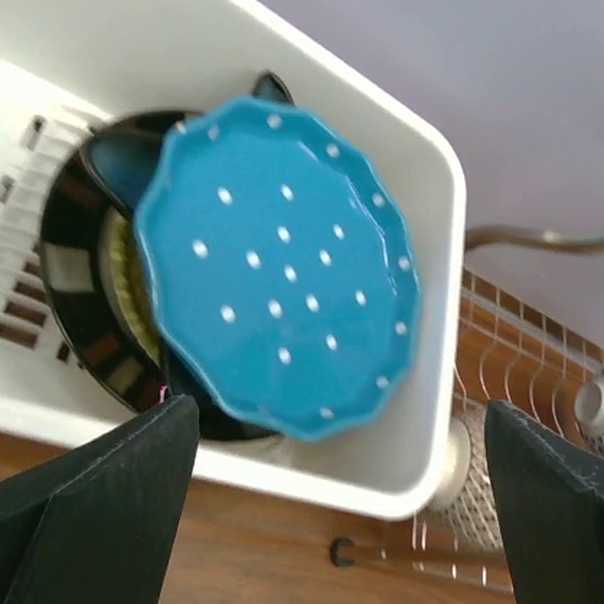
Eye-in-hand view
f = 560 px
Operator: From the camera's view, to reach the white plastic bin @ (18, 56), which way must the blue scalloped dotted plate @ (273, 240) travel horizontally?
Robot: left
Operator: Within the camera frame, is the blue scalloped dotted plate @ (273, 240) situated up or down from the white plastic bin @ (18, 56)?
Robot: down
